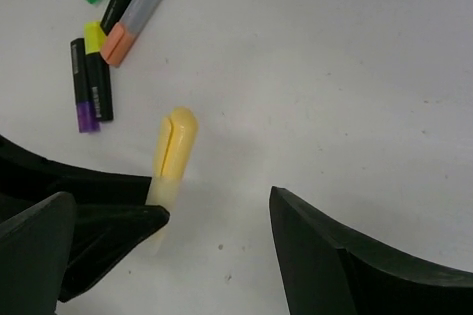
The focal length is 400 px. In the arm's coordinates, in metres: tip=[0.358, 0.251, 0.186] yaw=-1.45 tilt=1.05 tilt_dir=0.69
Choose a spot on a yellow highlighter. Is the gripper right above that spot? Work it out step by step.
Yellow highlighter: pixel (178, 131)
Going straight down, the gripper lands at: (341, 164)
Error right in the picture: about -0.052 m
Error up in the picture: about 0.023 m
Picture right, in the arm's axes = (cos(yaw), sin(yaw)) = (cos(-1.45), sin(-1.45)) = (0.121, -0.993)
Picture up, in the arm's axes = (-sin(yaw), cos(yaw)) = (0.993, 0.121)
Move = error right * picture right + error up * picture up = -0.052 * (0.121, -0.993) + 0.023 * (0.993, 0.121) = (0.017, 0.054) m
Goal = tip + move = (0.358, 0.251) + (0.017, 0.054) = (0.375, 0.305) m
Length of the move = sqrt(0.017^2 + 0.054^2) = 0.057 m
Lined up (within 0.02 m)? 0.057 >= 0.02, so no
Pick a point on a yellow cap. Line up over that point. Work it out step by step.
Yellow cap: pixel (94, 34)
Going straight down, the gripper lands at: (341, 164)
Error right in the picture: about -0.249 m
Error up in the picture: about 0.124 m
Picture right, in the arm's axes = (cos(yaw), sin(yaw)) = (cos(-1.45), sin(-1.45)) = (0.121, -0.993)
Picture up, in the arm's axes = (-sin(yaw), cos(yaw)) = (0.993, 0.121)
Move = error right * picture right + error up * picture up = -0.249 * (0.121, -0.993) + 0.124 * (0.993, 0.121) = (0.093, 0.262) m
Goal = tip + move = (0.358, 0.251) + (0.093, 0.262) = (0.451, 0.513) m
Length of the move = sqrt(0.093^2 + 0.262^2) = 0.278 m
Lined up before moving (within 0.02 m)? 0.278 >= 0.02, so no
